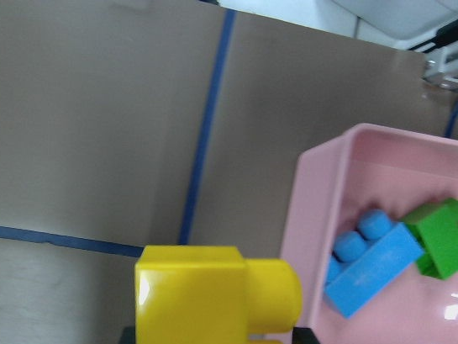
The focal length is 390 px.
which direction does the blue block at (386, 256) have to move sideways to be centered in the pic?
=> left
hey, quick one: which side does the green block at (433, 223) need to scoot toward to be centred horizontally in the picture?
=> left
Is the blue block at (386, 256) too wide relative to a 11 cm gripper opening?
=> no
